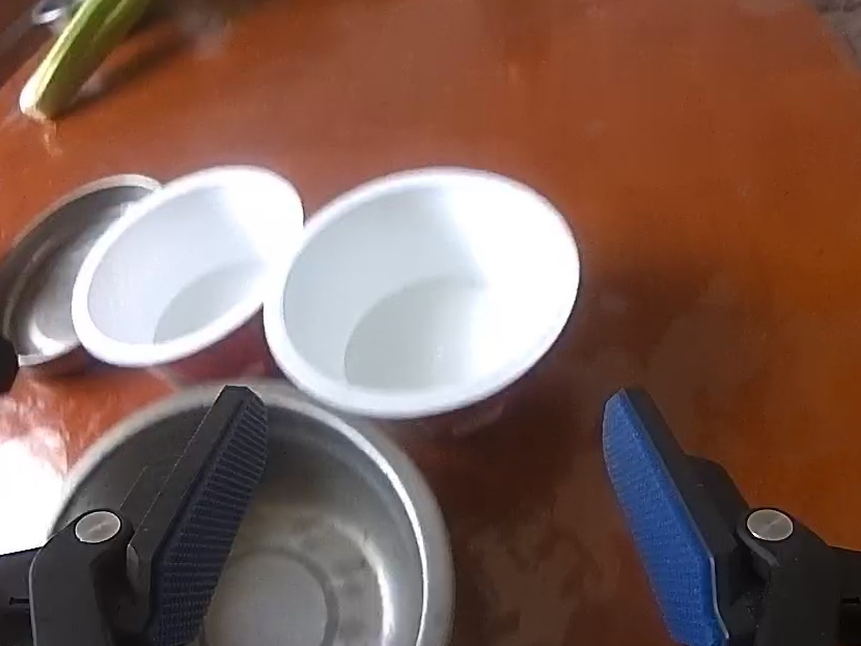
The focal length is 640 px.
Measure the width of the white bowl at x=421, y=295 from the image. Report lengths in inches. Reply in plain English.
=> The width across the white bowl at x=421, y=295 works out to 4.3 in.
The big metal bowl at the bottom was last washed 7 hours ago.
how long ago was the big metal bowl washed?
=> 7 hours ago
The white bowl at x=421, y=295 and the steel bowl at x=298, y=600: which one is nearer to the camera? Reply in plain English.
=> Weighing the white bowl at x=421, y=295 against the steel bowl at x=298, y=600 for camera distance, the nearer is the steel bowl.
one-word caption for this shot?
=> Tableware
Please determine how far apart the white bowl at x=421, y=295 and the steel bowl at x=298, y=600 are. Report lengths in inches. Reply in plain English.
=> The distance of the white bowl at x=421, y=295 from the steel bowl at x=298, y=600 is about 5.3 in.
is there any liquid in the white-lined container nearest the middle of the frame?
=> No, it's empty
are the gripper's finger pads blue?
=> Yes, the ridged pads on the gripper fingers are blue.
